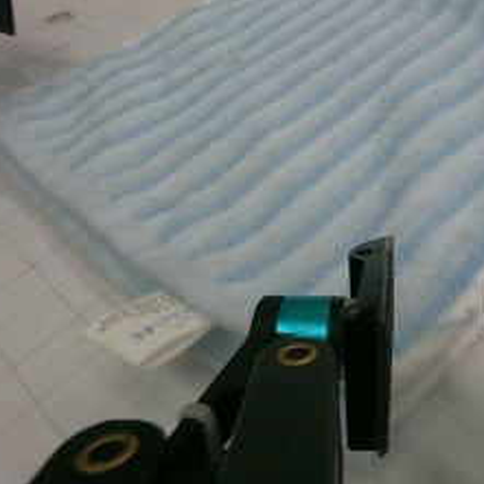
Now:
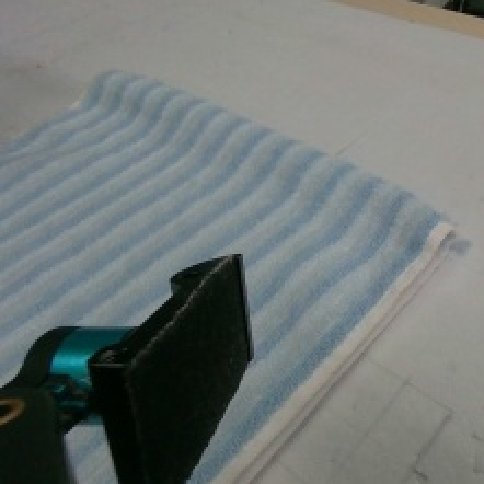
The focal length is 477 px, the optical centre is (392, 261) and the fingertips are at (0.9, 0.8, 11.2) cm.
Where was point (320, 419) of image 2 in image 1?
out of view
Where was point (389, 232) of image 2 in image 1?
out of view
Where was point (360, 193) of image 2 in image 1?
out of view
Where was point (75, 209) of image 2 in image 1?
[316, 34]
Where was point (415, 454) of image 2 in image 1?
out of view
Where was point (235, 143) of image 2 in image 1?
out of view
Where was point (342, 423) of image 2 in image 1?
out of view
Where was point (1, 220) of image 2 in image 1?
[253, 45]
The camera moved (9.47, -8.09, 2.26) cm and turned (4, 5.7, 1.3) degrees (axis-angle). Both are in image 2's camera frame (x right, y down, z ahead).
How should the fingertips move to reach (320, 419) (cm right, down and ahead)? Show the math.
Match in image 1: out of view, so can't triangulate
Depth ≈ 16.7 cm
Right of the camera = (x − centre x) × depth / focal length = (320 − 392) × 16.7 / 477 = -2.5 cm
Down from the camera = (y − centre y) × depth / focal length = (419 − 261) × 16.7 / 477 = 5.5 cm
From the fingertips = (right, down, depth) − fingertips = (-2.5, 5.5, 16.7) − (0.9, 0.8, 11.2) = (-3.4, 4.7, 5.5) cm
Would closing now pinch that exact spot? no
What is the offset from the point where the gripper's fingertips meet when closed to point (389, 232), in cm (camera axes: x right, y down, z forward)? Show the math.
Match in image 1: out of view, so can't triangulate
Depth ≈ 22.5 cm
Right of the camera = (x − centre x) × depth / focal length = (389 − 392) × 22.5 / 477 = -0.1 cm
Down from the camera = (y − centre y) × depth / focal length = (232 − 261) × 22.5 / 477 = -1.4 cm
From the fingertips = (right, down, depth) − fingertips = (-0.1, -1.4, 22.5) − (0.9, 0.8, 11.2) = (-1.0, -2.2, 11.3) cm
Would closing now pinch that exact spot? no
